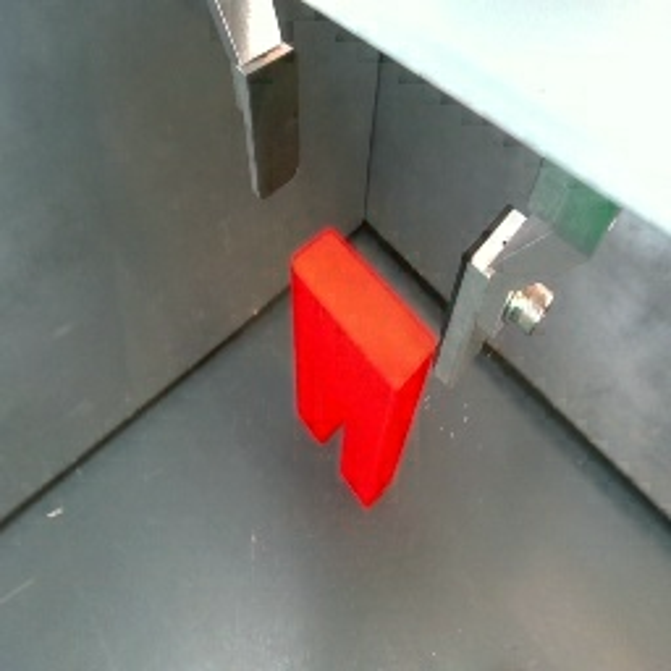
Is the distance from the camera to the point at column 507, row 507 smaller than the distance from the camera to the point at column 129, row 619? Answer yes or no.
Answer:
No.
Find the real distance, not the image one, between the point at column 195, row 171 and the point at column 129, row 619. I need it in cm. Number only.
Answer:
18.9
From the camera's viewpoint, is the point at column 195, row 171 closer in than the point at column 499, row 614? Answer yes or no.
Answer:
No.
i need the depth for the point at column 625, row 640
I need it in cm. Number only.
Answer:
20.6
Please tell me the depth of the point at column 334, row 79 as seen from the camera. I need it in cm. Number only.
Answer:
29.6
